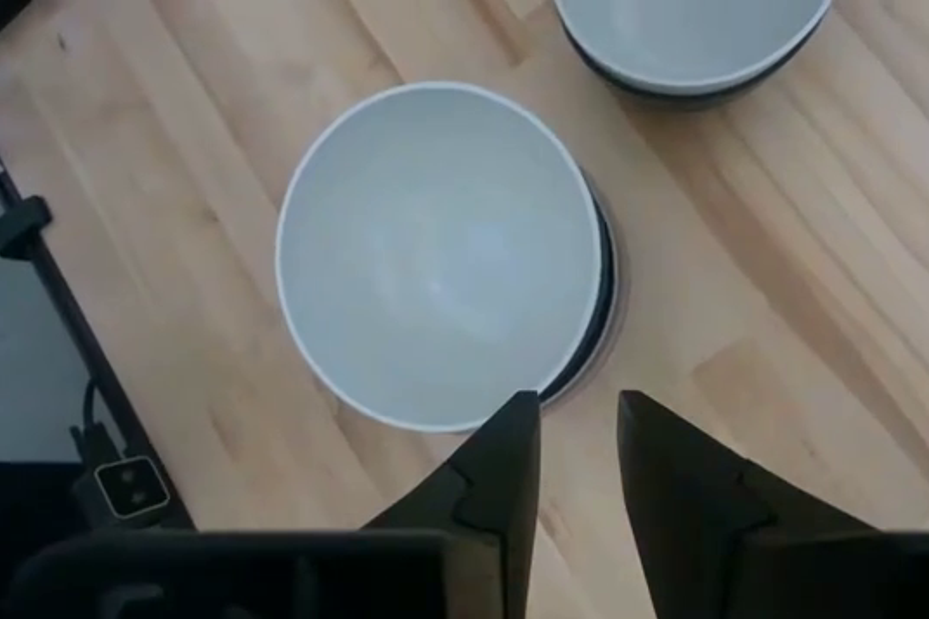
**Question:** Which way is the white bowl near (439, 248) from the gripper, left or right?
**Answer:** left

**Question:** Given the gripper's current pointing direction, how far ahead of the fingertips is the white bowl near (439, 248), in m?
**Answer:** 0.182 metres

